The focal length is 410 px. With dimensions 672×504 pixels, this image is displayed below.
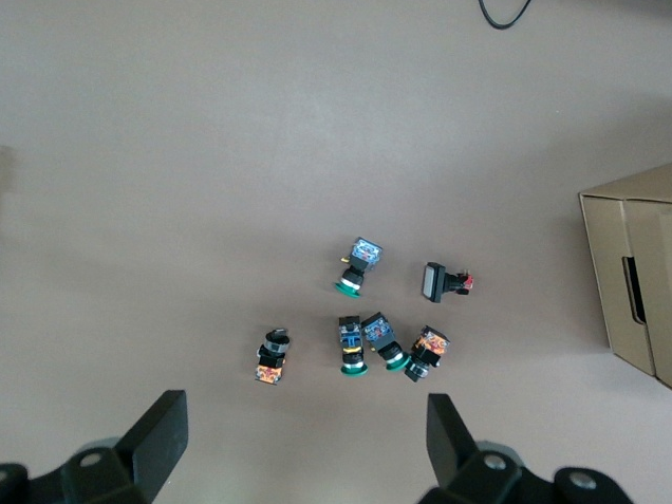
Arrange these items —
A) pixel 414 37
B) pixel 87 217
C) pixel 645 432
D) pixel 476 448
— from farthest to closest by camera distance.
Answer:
pixel 645 432, pixel 87 217, pixel 414 37, pixel 476 448

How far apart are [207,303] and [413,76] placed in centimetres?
41.7

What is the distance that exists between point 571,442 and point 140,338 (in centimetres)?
66.5

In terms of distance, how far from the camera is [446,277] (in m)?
0.55

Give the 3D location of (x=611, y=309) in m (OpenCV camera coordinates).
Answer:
(0.379, 0.079, 0.555)

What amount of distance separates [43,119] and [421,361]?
1.980 feet

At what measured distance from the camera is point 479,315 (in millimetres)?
582

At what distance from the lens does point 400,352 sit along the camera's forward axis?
564 mm

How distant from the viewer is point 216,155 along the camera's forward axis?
1.796ft

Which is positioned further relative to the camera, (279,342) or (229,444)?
(229,444)

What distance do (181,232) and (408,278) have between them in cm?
32.2

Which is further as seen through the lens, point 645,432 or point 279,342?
point 645,432

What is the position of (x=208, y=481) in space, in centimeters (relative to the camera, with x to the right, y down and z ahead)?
(-19.8, 35.7, 62.9)

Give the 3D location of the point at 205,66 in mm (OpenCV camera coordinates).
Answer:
(-169, -241, 528)

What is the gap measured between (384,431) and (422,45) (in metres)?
0.55

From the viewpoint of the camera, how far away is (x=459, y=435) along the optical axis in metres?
0.12

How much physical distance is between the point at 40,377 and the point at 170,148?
0.40 metres

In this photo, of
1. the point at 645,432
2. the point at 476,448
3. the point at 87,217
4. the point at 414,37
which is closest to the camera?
the point at 476,448

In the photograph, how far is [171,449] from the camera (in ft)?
0.45

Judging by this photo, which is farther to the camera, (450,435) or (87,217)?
(87,217)

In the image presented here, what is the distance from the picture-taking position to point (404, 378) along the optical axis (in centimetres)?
59.9

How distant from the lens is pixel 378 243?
1.857 ft

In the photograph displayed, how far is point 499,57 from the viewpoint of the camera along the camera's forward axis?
52.4cm
